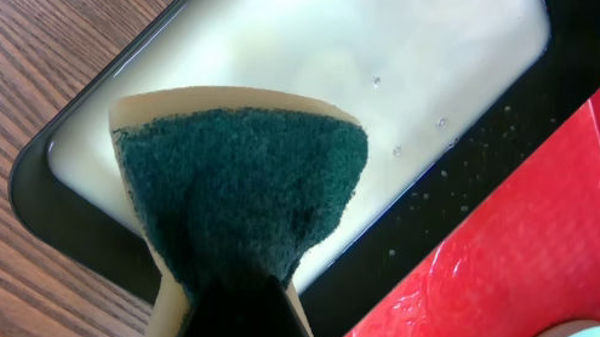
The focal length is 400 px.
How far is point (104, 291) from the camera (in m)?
0.204
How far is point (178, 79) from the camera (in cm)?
17.5
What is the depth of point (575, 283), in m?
0.366
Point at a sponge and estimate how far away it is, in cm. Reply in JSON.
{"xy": [241, 172], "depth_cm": 8.4}
